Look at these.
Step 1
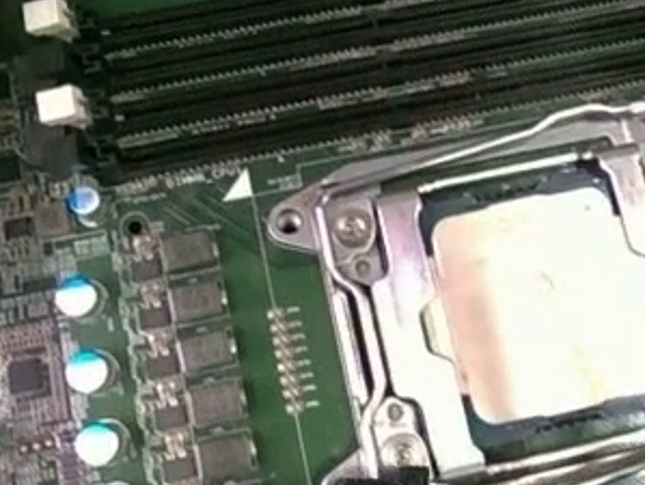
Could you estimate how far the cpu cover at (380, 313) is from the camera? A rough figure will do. 18cm
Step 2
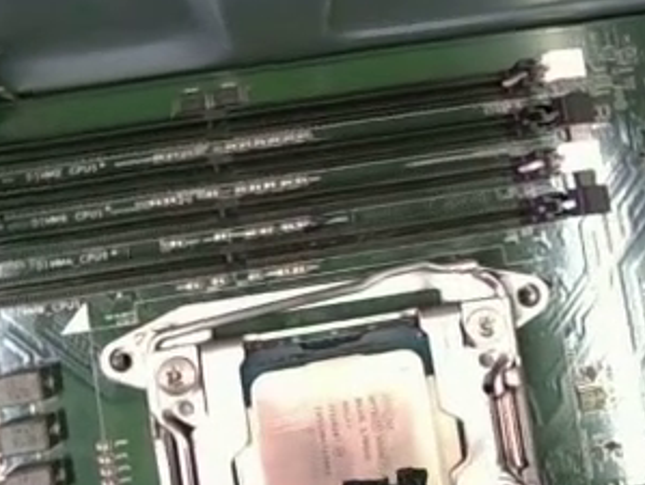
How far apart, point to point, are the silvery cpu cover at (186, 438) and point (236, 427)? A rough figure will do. 1cm
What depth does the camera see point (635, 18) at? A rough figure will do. 20cm
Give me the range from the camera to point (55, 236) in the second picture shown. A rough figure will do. 19cm
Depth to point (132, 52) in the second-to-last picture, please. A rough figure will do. 19cm
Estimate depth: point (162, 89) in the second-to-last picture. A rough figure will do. 19cm
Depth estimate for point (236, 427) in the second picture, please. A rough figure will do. 19cm
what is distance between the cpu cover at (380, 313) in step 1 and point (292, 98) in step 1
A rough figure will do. 5cm
